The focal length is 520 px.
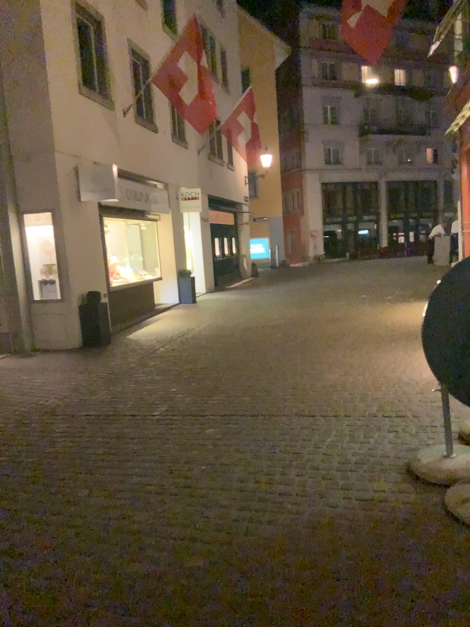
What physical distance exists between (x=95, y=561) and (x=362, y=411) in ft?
7.92

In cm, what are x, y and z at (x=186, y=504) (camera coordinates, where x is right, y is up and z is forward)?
(-29, -118, 310)

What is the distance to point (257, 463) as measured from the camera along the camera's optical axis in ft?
11.7

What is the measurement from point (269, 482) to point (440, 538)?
1.09m

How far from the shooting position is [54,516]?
3160 mm

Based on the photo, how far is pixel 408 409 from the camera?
4125 mm

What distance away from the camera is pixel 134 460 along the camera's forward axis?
3.87m

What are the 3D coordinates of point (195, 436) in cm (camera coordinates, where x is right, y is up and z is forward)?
(-31, -105, 423)

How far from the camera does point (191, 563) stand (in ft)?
8.25

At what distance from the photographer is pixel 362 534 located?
8.41 ft

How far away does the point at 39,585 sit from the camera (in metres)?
2.50

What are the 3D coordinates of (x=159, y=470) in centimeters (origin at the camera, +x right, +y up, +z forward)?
(-52, -115, 364)

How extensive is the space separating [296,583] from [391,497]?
2.80ft

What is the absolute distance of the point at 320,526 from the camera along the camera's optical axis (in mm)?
2672

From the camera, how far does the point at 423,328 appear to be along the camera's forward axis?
120 inches
